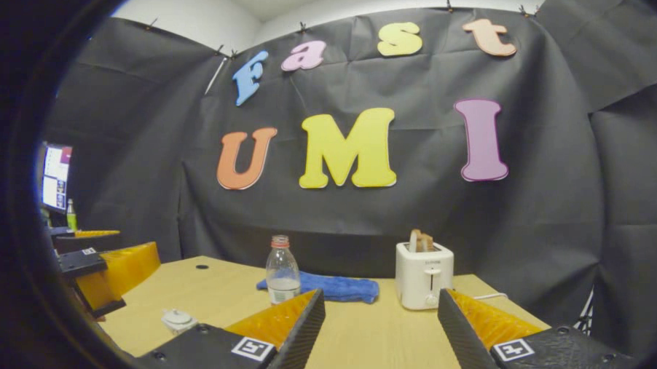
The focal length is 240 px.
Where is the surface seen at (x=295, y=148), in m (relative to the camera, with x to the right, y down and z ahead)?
(-0.142, -0.166, 0.959)

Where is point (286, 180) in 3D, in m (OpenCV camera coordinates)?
(-0.171, -0.020, 0.934)

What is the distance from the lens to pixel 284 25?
1.460 m

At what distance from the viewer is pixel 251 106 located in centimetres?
117.8

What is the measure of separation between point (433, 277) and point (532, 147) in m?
0.557

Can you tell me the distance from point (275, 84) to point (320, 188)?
742 millimetres

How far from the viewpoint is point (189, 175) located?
1.270 meters

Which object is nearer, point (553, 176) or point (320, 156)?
point (553, 176)

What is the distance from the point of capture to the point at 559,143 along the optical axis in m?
0.460

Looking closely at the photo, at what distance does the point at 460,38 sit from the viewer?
2.417ft

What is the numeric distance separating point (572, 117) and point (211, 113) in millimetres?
1895

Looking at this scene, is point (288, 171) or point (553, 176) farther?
point (288, 171)

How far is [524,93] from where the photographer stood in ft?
1.781

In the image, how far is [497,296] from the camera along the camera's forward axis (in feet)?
1.384

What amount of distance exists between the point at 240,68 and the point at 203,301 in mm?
1605

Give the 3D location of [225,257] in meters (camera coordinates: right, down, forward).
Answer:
(-0.535, 0.395, 1.037)

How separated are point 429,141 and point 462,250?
421 millimetres

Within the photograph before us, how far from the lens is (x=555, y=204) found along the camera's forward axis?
45.0cm

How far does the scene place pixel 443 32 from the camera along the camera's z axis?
0.788 metres

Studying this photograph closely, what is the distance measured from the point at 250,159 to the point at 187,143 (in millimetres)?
713

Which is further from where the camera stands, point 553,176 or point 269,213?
point 269,213
